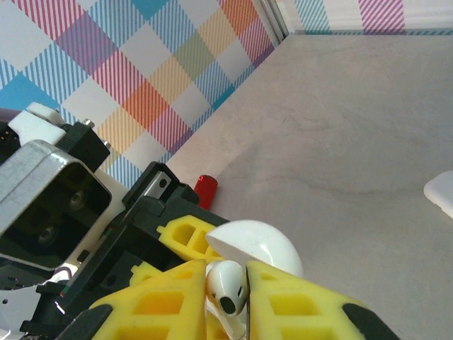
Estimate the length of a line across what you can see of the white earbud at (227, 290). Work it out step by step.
Actual span ≈ 1.5 cm
Edge pixels: (227, 261), (227, 315)
Span in pixels = 315 - 261 = 54 px
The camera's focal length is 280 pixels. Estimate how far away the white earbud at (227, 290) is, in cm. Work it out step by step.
Depth = focal length · actual span / span in pixels = 280 · 1.5 / 54 = 7.8 cm
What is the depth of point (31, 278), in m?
0.172
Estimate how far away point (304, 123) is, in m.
0.525
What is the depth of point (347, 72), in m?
0.544
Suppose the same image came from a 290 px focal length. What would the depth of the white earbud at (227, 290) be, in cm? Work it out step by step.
Depth = focal length · actual span / span in pixels = 290 · 1.5 / 54 = 8.1 cm
